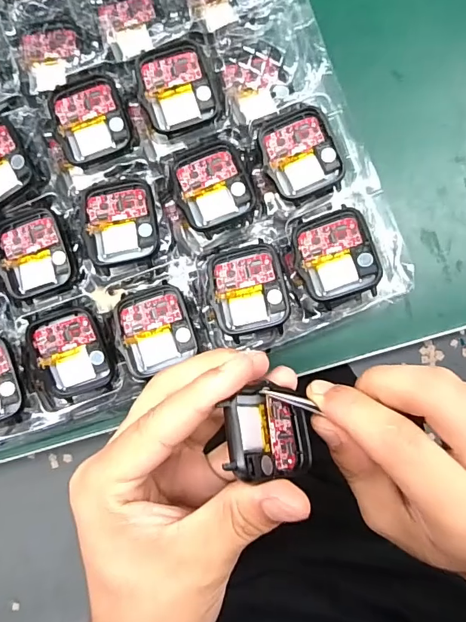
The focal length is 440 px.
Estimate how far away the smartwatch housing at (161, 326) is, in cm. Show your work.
Opposite edges: (135, 293), (171, 366)
Actual size ≈ 4.1 cm
Size in pixels = sqrt((171 - 135)^2 + (366 - 293)^2) = 81 px
Distance = focal length * actual size / size in pixels = 440 * 4.1 / 81 = 22.3 cm
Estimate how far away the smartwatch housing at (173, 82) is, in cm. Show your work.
Opposite edges: (163, 47), (190, 129)
Actual size ≈ 4.6 cm
Size in pixels = sqrt((190 - 163)^2 + (129 - 47)^2) = 86 px
Distance = focal length * actual size / size in pixels = 440 * 4.6 / 86 = 23.5 cm
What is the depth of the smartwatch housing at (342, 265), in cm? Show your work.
Opposite edges: (315, 218), (344, 302)
Actual size ≈ 4.5 cm
Size in pixels = sqrt((344 - 315)^2 + (302 - 218)^2) = 89 px
Distance = focal length * actual size / size in pixels = 440 * 4.5 / 89 = 22.2 cm
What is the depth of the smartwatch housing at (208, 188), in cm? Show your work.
Opposite edges: (196, 148), (230, 226)
Actual size ≈ 4.4 cm
Size in pixels = sqrt((230 - 196)^2 + (226 - 148)^2) = 85 px
Distance = focal length * actual size / size in pixels = 440 * 4.4 / 85 = 22.8 cm
